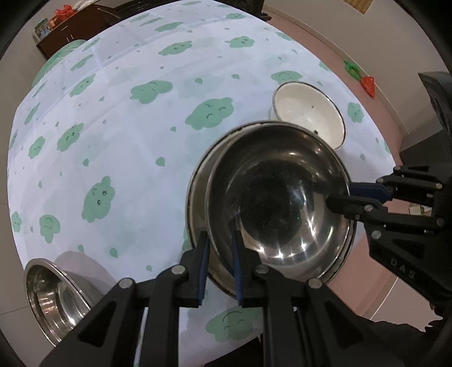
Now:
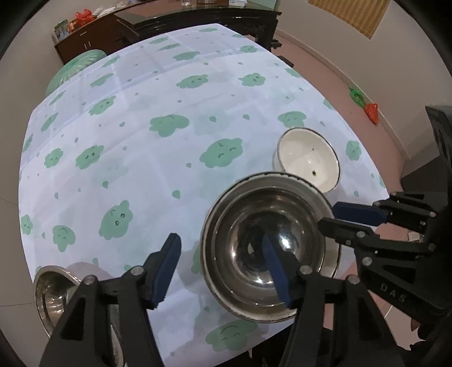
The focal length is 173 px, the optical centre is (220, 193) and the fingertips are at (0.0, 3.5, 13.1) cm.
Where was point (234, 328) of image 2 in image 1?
[238, 314]
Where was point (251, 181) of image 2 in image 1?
[245, 131]
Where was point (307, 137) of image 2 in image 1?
[305, 92]
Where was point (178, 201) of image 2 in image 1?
[162, 169]
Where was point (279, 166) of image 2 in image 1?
[276, 119]
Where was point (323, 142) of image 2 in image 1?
[323, 97]
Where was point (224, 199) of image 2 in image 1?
[215, 154]
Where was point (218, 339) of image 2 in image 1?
[219, 327]
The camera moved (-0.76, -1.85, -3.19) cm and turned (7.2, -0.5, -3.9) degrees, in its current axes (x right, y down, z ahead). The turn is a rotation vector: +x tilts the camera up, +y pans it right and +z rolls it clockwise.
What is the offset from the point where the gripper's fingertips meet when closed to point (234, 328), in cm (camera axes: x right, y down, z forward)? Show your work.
Same point in image 1: (238, 314)
Lens distortion: too large to triangulate
Depth ≈ 17.9 cm
Right of the camera ≈ 1.9 cm
Down from the camera ≈ 18.2 cm
From the fingertips = (right, down, depth) − fingertips = (1.9, 18.2, 17.9) − (0.0, 3.5, 13.1) = (1.9, 14.7, 4.8) cm
If I closed now, would that point be between the fingertips? no
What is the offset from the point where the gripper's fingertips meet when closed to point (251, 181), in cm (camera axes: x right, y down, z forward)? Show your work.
Same point in image 1: (245, 131)
Lens distortion: too large to triangulate
Depth ≈ 17.9 cm
Right of the camera = (x − centre x) × depth / focal length = (251 − 220) × 17.9 / 173 = 3.2 cm
Down from the camera = (y − centre y) × depth / focal length = (181 − 193) × 17.9 / 173 = -1.2 cm
From the fingertips = (right, down, depth) − fingertips = (3.2, -1.2, 17.9) − (0.0, 3.5, 13.1) = (3.2, -4.7, 4.8) cm
If I closed now, would that point be between the fingertips? no
